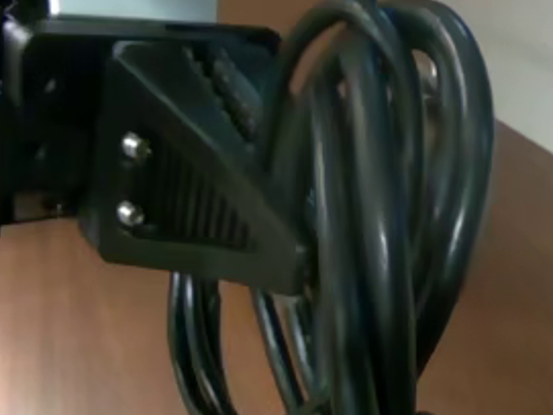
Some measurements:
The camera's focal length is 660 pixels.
Of the spot at pixel x=227, y=82 and the spot at pixel x=533, y=342, the shallower in depth is the spot at pixel x=227, y=82.
The range from the camera to the spot at pixel x=331, y=215 is 3.6 inches.
Of the two, the spot at pixel x=105, y=3 and the spot at pixel x=129, y=272, the farther is the spot at pixel x=129, y=272.
The range from the camera to the spot at pixel x=370, y=401 is 3.3 inches.
